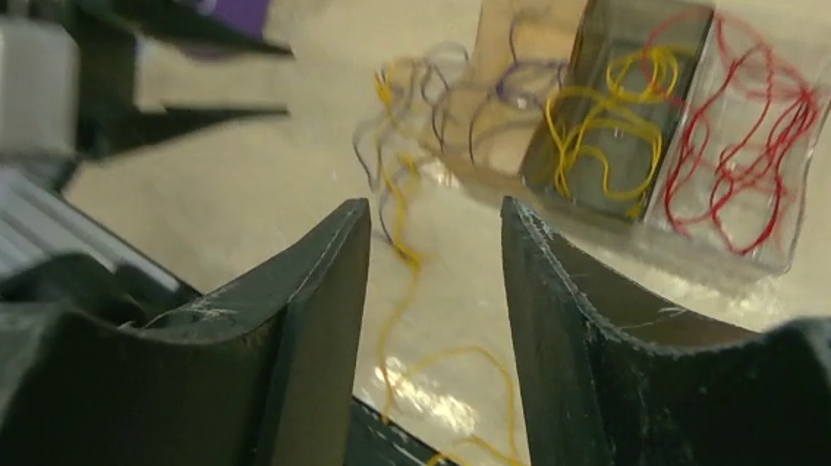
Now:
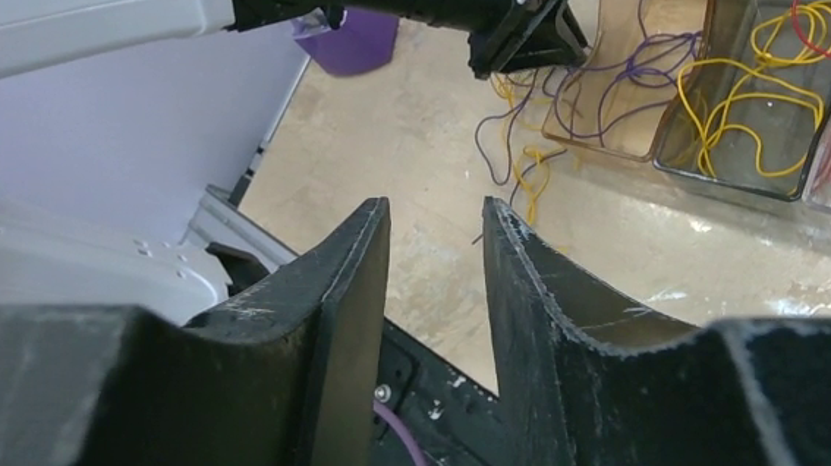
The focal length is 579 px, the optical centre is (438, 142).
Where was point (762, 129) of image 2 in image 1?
[610, 155]
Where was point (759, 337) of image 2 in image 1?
on the gripper
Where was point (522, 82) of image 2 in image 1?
[400, 89]
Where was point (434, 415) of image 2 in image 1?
hidden
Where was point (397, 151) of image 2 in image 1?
[260, 147]
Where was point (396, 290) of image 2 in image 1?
hidden
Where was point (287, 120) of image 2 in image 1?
hidden
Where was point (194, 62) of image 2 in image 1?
hidden
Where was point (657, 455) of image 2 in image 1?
on the gripper
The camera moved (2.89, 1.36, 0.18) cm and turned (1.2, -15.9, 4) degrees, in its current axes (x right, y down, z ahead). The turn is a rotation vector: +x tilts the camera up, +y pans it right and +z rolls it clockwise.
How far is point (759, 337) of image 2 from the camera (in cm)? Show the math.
Same point in image 1: it moves with the camera, so can't triangulate
Depth by eye ≈ 3.2 cm
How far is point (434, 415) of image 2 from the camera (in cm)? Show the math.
Same point in image 1: hidden, so can't triangulate
Depth by eye ≈ 44.0 cm
